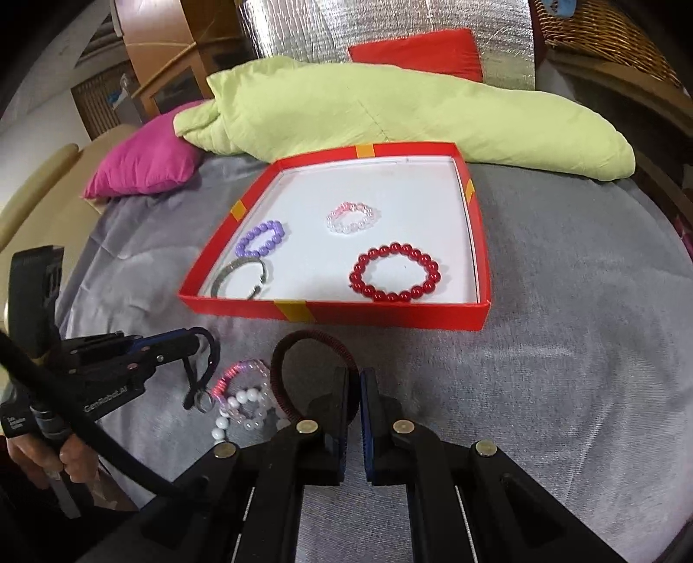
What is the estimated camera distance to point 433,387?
5.96 inches

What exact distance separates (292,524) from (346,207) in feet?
0.889

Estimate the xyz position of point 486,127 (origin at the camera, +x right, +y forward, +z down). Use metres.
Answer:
(0.182, 0.264, -0.238)

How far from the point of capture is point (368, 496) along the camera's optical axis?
123mm

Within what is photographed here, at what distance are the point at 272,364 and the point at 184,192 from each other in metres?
0.620

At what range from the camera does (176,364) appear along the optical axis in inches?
8.20

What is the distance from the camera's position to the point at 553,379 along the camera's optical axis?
0.432 ft

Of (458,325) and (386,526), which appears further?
(458,325)

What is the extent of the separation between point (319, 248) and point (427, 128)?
246 millimetres

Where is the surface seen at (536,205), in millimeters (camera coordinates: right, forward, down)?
(211, 233, -113)

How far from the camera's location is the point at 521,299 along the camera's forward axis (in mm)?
172

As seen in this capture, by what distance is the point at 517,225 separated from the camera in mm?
219

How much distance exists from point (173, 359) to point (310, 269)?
138 millimetres

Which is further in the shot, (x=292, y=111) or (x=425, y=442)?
(x=292, y=111)

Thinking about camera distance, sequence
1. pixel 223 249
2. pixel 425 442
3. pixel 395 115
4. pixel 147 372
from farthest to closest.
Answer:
pixel 395 115 → pixel 223 249 → pixel 147 372 → pixel 425 442

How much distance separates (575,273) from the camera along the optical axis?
17.4 centimetres

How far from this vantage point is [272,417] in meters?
0.162
